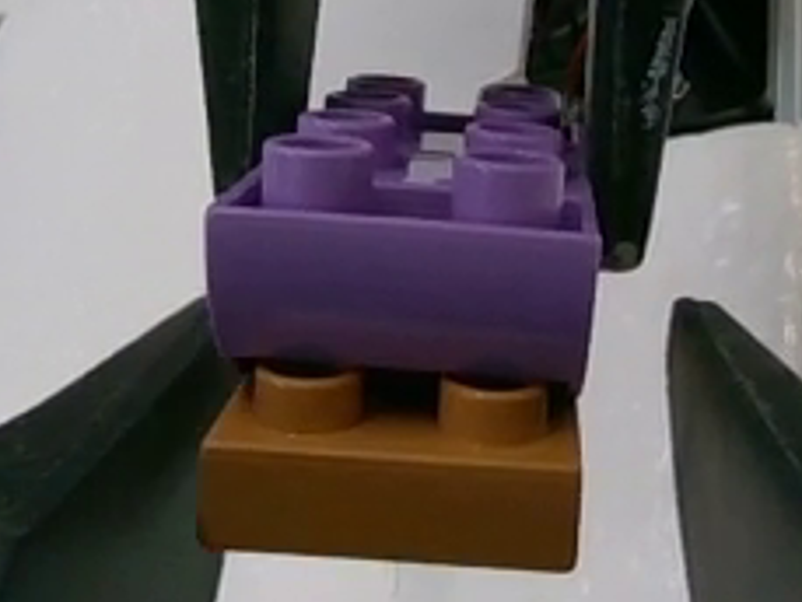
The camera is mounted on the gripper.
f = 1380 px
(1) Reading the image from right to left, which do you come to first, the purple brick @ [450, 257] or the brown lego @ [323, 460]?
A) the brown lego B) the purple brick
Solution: B
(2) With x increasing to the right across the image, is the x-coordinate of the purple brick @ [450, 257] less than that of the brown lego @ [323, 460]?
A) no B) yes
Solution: A
